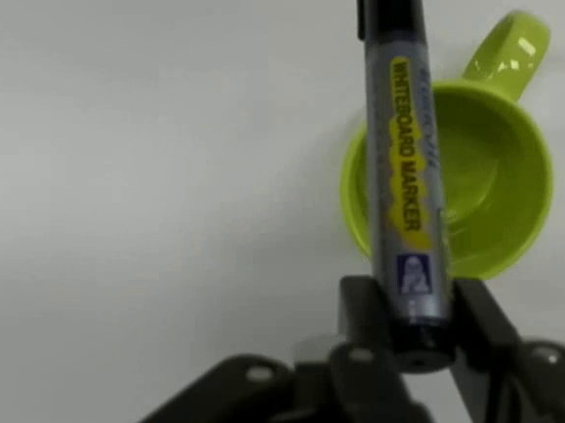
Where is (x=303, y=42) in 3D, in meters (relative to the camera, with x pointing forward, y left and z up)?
(0.380, -0.011, 0.089)

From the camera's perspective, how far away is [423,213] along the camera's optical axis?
0.565 ft

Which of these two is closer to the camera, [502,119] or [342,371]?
[342,371]

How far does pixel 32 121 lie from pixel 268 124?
0.133 m

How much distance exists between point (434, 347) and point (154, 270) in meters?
0.281

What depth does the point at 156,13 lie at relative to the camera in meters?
0.384

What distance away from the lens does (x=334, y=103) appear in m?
0.385

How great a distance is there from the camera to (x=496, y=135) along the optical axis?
34.2 cm

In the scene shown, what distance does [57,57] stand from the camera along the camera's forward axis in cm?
39.4

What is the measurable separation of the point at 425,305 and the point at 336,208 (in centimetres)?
24.0

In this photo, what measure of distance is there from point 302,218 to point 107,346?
0.143m

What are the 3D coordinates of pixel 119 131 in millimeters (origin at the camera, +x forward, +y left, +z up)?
(400, 90, 44)

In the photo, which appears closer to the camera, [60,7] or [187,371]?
[60,7]

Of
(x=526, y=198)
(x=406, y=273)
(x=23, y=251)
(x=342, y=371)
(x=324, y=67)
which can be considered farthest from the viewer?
(x=23, y=251)

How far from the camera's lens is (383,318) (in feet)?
0.480

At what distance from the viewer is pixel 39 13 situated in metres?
0.390

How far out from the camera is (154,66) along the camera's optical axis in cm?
39.0

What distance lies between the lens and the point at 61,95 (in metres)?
0.398

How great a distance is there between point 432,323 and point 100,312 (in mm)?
305

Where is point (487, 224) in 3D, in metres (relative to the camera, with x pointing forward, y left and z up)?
(0.338, -0.097, -0.006)

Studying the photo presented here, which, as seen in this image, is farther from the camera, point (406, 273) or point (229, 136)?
point (229, 136)

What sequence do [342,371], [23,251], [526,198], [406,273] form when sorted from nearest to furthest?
[342,371] → [406,273] → [526,198] → [23,251]

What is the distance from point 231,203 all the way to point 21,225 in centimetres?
12.5
